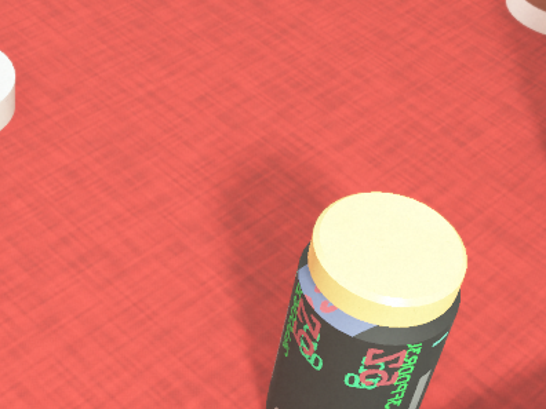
The surface at (266, 332) is at a depth of 52.7 centimetres.
From where the picture was taken, the surface at (306, 358) is about 43.7 centimetres away.
In the depth comparison of the surface at (452, 215) and the surface at (286, 384), the closer one is the surface at (286, 384).
The surface at (310, 343) is at a depth of 43.0 centimetres.
The surface at (435, 218) has a depth from the camera of 43.3 centimetres.
The depth of the surface at (395, 277) is 40.9 centimetres.
The 3D distance between the surface at (435, 218) and the surface at (306, 358) comes to 7.0 centimetres.
